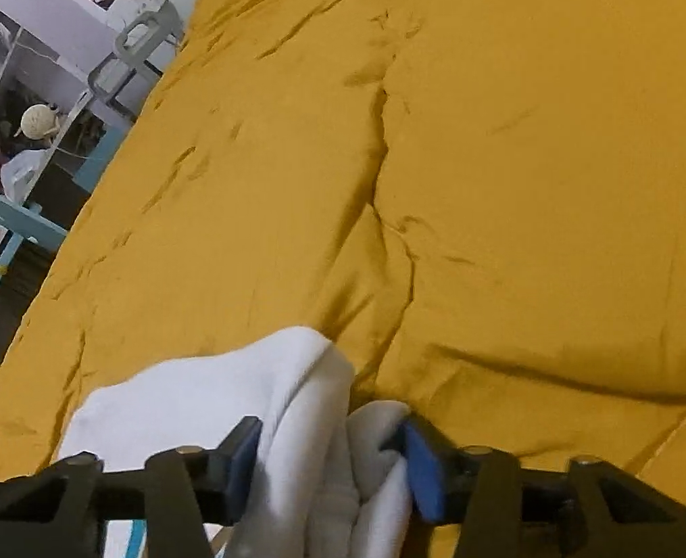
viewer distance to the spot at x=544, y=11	20.5 cm.
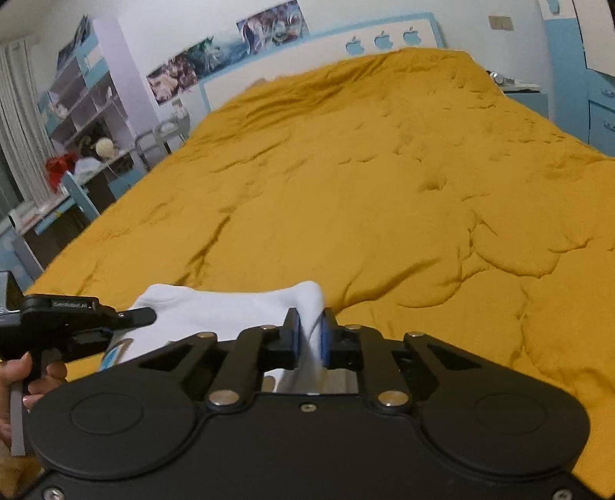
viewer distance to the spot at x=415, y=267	22.6 cm.
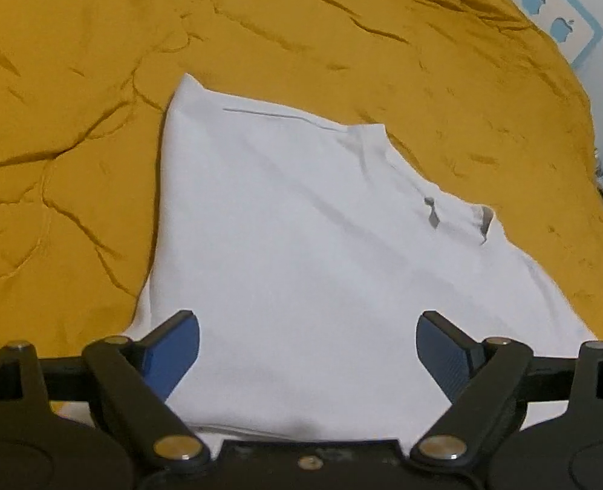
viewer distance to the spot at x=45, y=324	15.8 cm.
